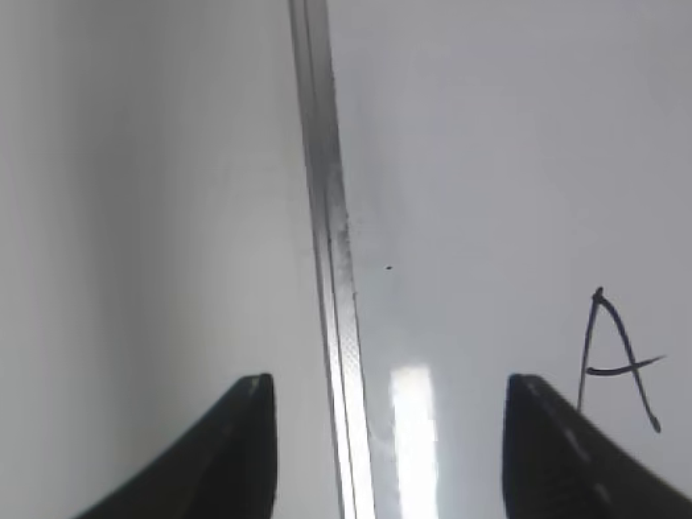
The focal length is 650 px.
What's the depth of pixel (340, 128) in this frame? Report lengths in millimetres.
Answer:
337
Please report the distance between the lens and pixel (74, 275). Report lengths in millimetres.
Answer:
337
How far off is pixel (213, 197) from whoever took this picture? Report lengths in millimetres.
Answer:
337
